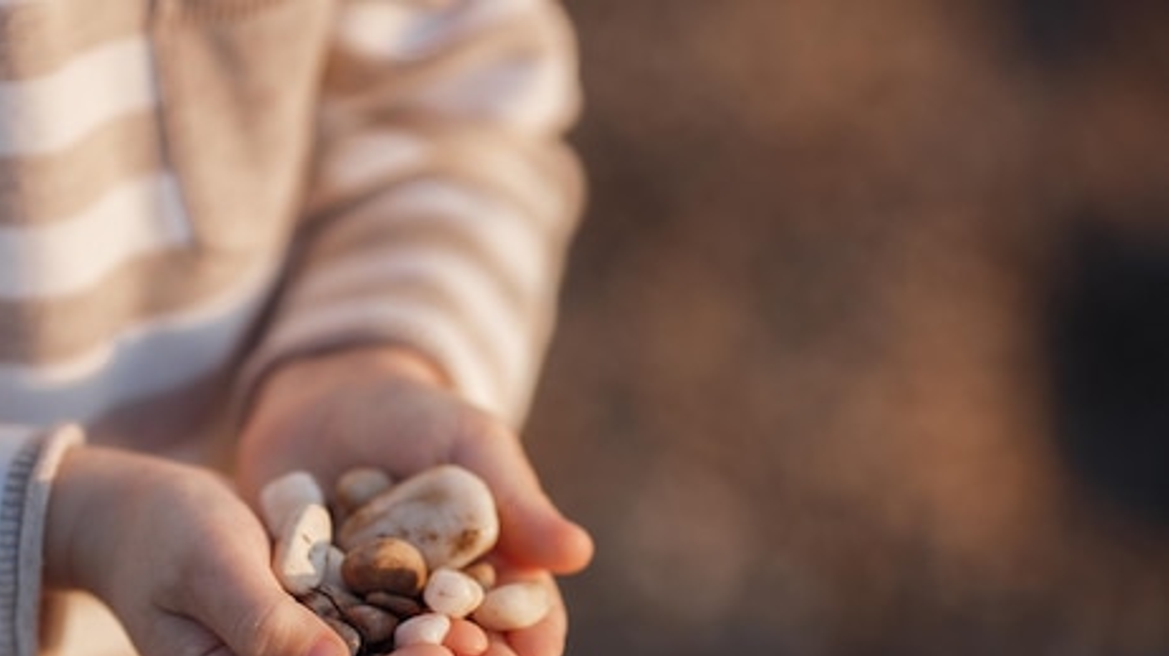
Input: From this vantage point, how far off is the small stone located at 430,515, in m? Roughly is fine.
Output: 0.54 meters
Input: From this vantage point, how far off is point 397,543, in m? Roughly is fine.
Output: 0.54 meters
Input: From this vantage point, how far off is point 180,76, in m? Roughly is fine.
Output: 0.57 meters
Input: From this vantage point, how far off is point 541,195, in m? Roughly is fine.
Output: 0.68 meters
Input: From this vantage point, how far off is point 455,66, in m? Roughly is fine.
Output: 0.65 meters
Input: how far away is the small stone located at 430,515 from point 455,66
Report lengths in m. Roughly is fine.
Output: 0.16 meters
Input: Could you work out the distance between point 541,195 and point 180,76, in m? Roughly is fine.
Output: 0.15 meters
